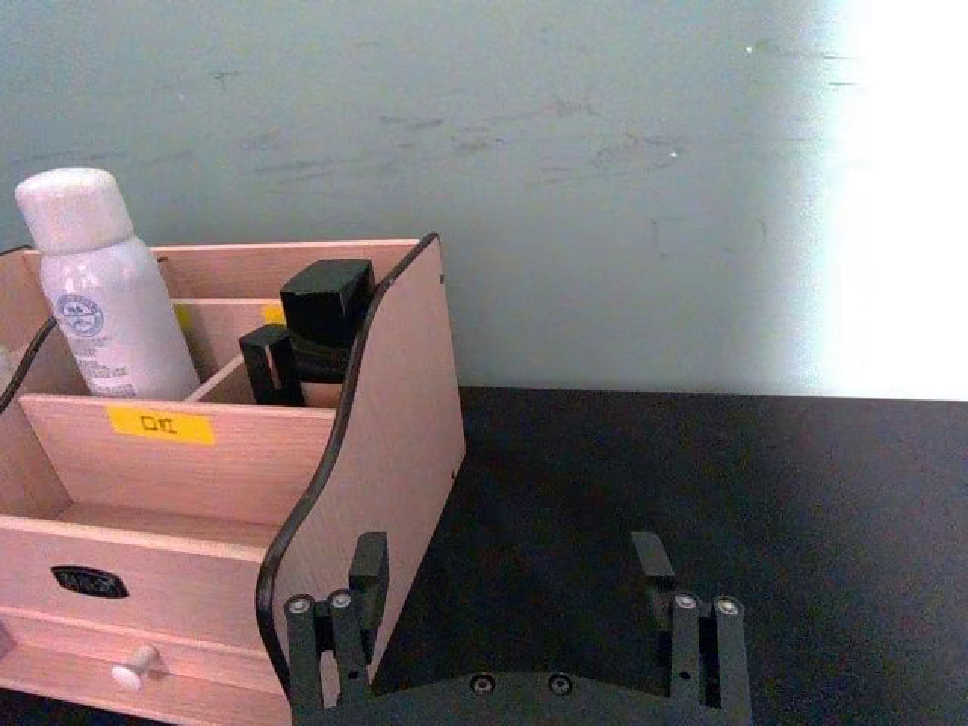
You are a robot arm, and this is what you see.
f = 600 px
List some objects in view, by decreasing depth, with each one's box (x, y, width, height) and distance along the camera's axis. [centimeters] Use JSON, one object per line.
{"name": "white bottle", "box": [15, 168, 185, 233], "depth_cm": 24.0}
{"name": "wooden storage box", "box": [0, 236, 464, 488], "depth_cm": 19.2}

